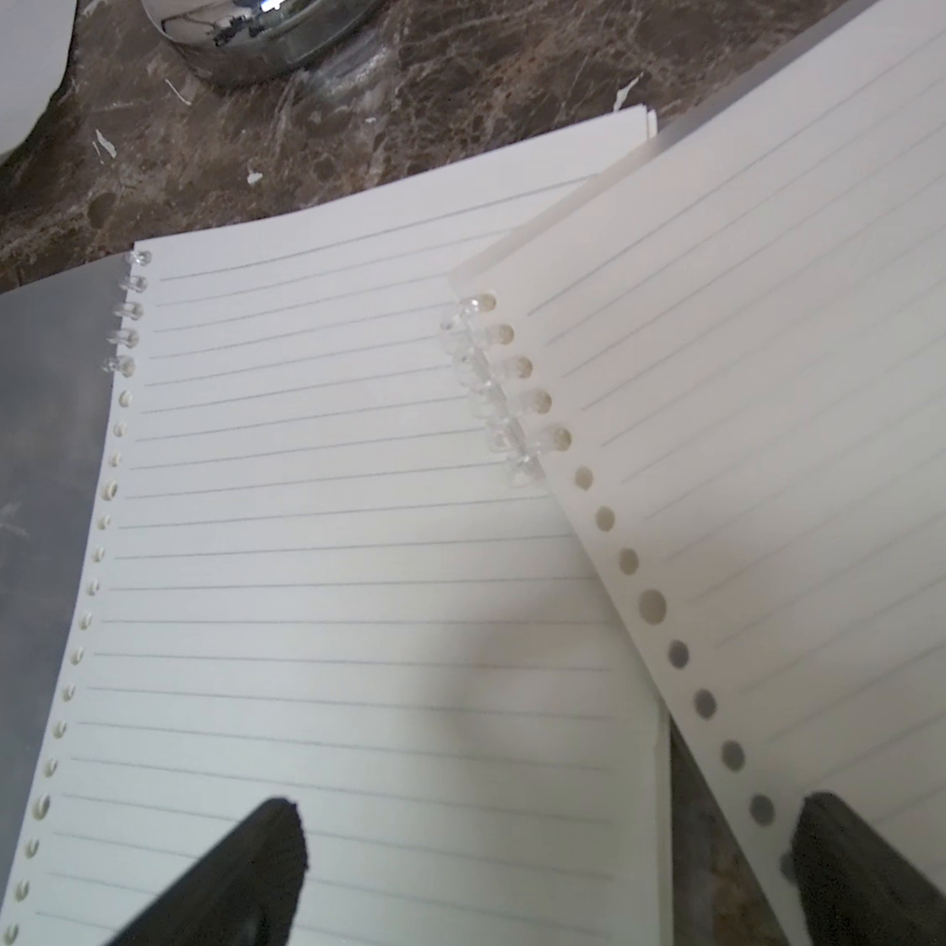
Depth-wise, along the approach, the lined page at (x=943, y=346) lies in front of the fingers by 0.052 m.
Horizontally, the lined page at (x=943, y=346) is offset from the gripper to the right.
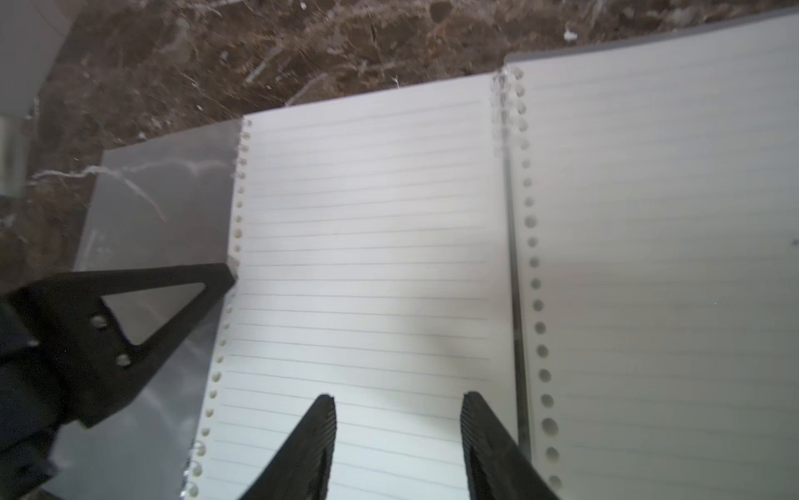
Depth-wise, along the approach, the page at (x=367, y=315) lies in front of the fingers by 0.063 m.
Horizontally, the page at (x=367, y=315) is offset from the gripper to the left.
